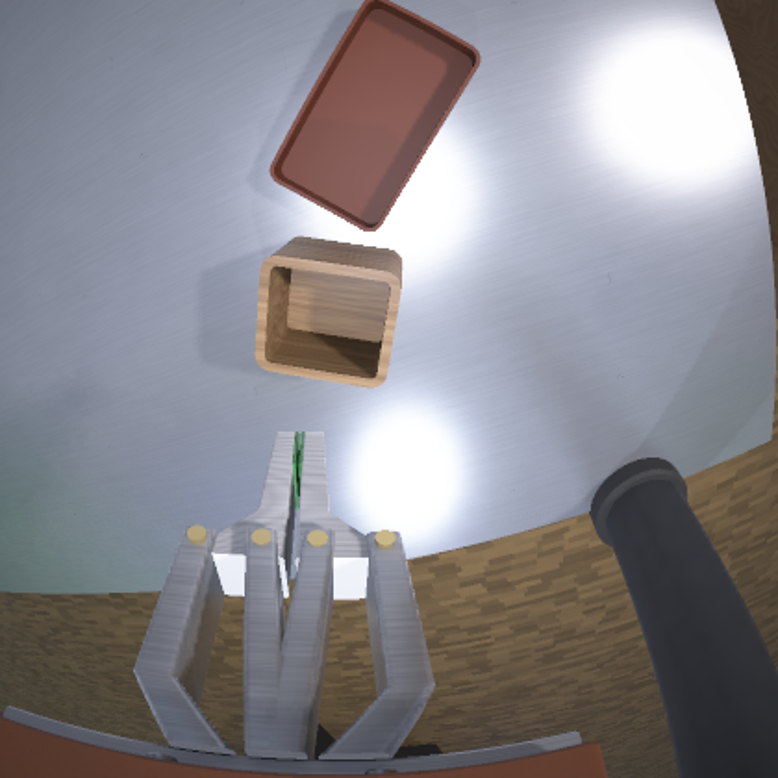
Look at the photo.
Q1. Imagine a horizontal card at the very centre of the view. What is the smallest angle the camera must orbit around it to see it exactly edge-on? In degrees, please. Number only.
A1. 63

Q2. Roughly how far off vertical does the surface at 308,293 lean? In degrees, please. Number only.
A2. 90

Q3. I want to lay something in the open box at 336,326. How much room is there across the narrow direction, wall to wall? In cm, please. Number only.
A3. 5.8

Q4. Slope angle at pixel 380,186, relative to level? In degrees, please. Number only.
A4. 0

